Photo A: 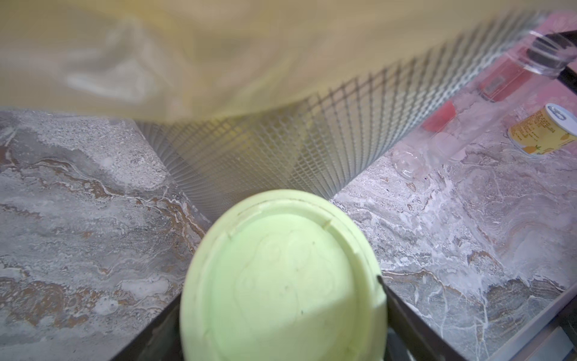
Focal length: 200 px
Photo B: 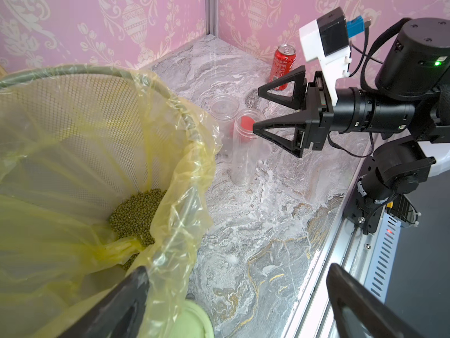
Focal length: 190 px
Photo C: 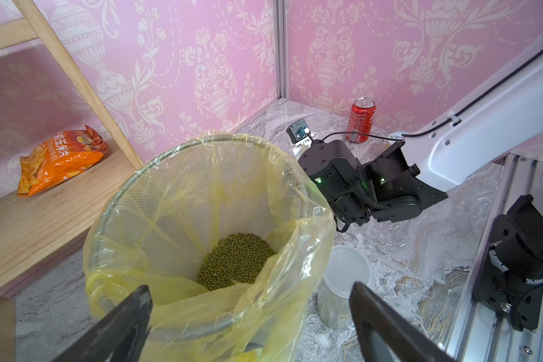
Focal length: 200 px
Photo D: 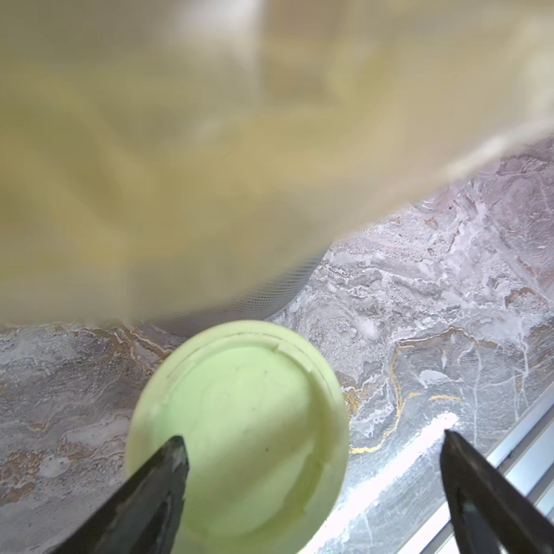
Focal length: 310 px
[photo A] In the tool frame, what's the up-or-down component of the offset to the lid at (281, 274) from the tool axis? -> 0.024 m up.
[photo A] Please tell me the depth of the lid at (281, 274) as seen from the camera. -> 0.075 m.
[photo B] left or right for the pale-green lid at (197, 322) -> Left.
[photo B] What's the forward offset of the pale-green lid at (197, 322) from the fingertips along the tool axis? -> 0.052 m.
